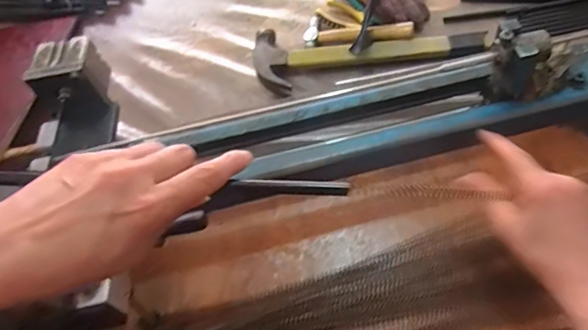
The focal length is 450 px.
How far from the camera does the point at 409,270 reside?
451 millimetres

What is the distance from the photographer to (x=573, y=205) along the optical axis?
32.4cm

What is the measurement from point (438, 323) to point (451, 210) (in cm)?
11.6

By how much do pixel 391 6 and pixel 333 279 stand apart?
0.39m

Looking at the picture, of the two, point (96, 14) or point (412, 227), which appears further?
point (96, 14)

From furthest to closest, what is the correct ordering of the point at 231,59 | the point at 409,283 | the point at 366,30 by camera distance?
1. the point at 231,59
2. the point at 366,30
3. the point at 409,283

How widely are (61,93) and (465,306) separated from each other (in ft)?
1.47

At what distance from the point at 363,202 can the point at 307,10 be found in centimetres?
37.7

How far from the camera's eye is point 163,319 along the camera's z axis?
1.573 feet

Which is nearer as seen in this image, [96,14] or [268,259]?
[268,259]

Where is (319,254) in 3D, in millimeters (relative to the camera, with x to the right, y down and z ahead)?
(30, 93, 483)

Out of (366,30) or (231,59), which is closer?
(366,30)

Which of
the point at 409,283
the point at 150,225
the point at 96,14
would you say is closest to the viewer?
the point at 150,225

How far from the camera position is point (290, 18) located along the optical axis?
0.71 meters

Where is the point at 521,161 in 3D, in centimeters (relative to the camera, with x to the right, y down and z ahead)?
(18.7, -0.2, 34.5)

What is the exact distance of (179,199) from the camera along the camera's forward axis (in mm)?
282

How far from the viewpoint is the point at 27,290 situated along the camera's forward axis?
0.852ft

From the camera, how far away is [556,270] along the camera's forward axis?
31.3 centimetres

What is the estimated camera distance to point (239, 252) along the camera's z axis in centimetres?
51.4

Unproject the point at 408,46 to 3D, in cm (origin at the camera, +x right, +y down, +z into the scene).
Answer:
(16.0, -16.5, 58.9)

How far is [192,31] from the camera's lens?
29.05 inches

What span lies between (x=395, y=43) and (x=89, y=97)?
37.6cm

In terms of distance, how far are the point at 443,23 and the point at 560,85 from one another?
26.1 cm
